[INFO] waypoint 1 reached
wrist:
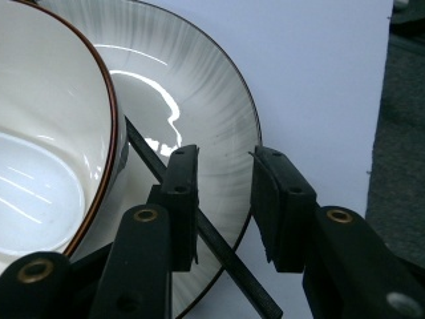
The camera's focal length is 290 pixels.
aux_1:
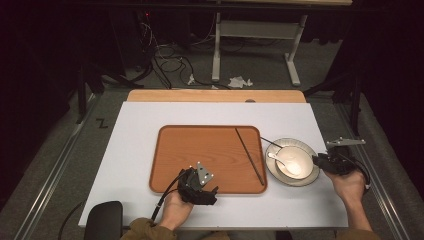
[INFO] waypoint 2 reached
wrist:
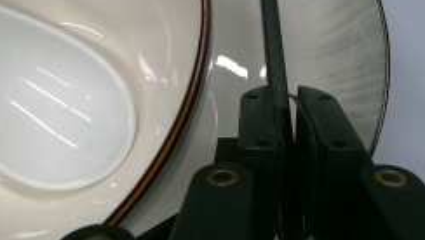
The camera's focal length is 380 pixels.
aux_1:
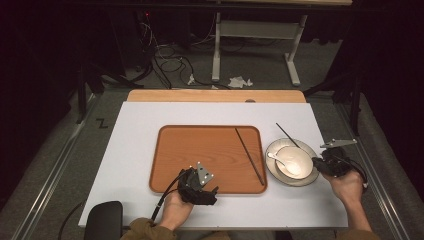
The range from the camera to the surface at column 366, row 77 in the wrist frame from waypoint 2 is 0.12 m.
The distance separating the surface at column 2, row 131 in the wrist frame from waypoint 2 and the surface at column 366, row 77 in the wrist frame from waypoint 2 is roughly 0.11 m.
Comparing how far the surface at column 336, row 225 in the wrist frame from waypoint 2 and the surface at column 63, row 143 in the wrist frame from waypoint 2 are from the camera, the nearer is the surface at column 336, row 225 in the wrist frame from waypoint 2.
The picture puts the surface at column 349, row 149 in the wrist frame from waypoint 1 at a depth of 0.17 m.
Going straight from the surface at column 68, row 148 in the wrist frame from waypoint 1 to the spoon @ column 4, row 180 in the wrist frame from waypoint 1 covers 0.03 m.
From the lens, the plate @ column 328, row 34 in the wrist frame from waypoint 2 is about 0.13 m away.
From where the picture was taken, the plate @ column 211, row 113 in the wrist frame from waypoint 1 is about 0.15 m away.
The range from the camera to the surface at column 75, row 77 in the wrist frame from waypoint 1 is 0.11 m.
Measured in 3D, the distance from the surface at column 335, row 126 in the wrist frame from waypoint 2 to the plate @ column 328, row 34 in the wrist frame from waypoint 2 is 0.06 m.
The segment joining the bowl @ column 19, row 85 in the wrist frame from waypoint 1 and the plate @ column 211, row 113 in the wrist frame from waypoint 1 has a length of 0.09 m.
